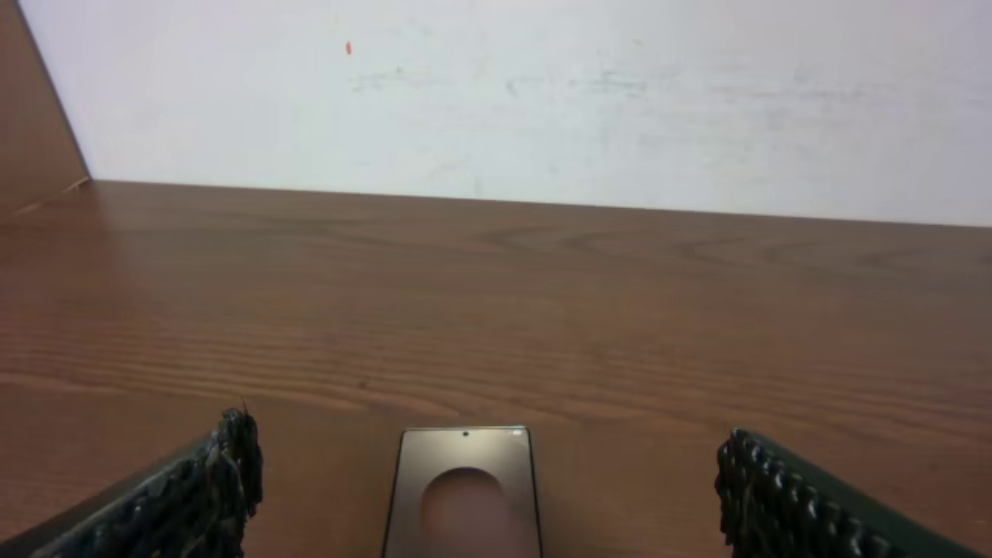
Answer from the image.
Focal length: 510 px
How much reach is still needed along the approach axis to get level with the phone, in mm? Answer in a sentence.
The along-axis distance from the fingertips to the phone works out to 117 mm.
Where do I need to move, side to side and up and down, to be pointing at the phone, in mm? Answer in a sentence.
Aligning the claw with the phone in the gripper's frame takes 19 mm to the left and 154 mm down.
